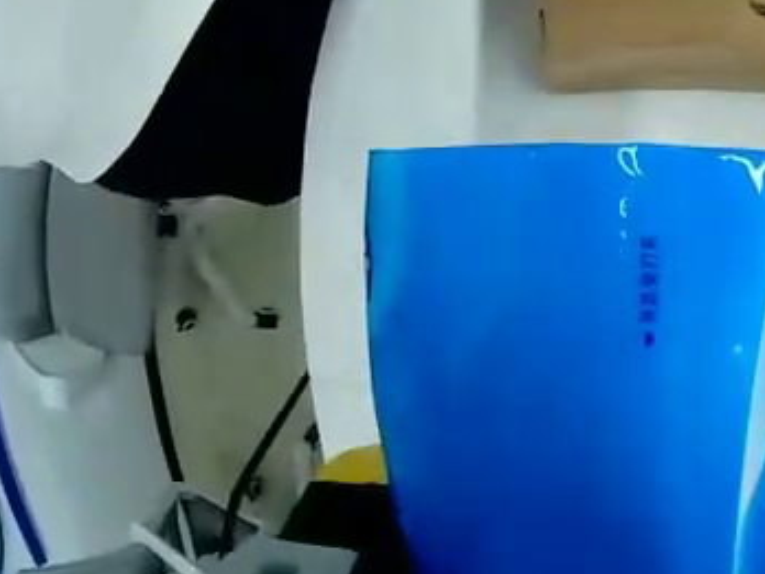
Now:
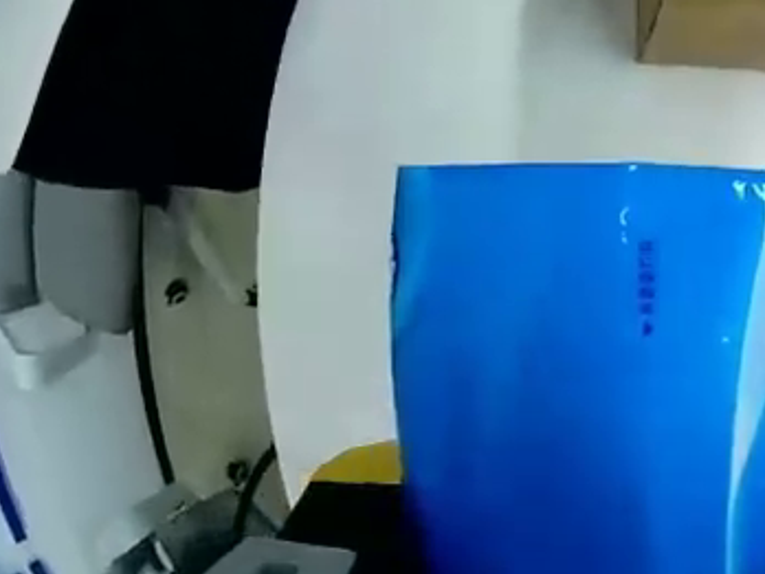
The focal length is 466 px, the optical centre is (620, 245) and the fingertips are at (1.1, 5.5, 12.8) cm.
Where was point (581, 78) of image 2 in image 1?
[514, 107]
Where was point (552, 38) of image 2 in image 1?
[494, 80]
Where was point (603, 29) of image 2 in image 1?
[528, 70]
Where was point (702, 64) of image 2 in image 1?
[600, 90]
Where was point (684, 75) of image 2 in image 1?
[589, 101]
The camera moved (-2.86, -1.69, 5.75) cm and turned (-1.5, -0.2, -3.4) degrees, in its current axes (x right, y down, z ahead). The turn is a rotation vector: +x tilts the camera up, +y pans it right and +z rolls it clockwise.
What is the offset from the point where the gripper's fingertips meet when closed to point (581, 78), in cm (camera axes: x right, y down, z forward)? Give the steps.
Same point in image 1: (514, 107)
Lens distortion: too large to triangulate
Depth ~ 13.4 cm
Right of the camera ~ -1.2 cm
Down from the camera ~ -5.1 cm
Offset = (right, down, depth) - fingertips = (-1.2, -5.1, 13.4) - (1.1, 5.5, 12.8) = (-2.3, -10.6, 0.6) cm
Between the fingers? no
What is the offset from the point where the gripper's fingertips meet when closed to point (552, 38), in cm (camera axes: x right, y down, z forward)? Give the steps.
Same point in image 1: (494, 80)
Lens distortion: too large to triangulate
Depth ~ 13.4 cm
Right of the camera ~ -2.1 cm
Down from the camera ~ -6.5 cm
Offset = (right, down, depth) - fingertips = (-2.1, -6.5, 13.4) - (1.1, 5.5, 12.8) = (-3.2, -12.0, 0.6) cm
Between the fingers? no
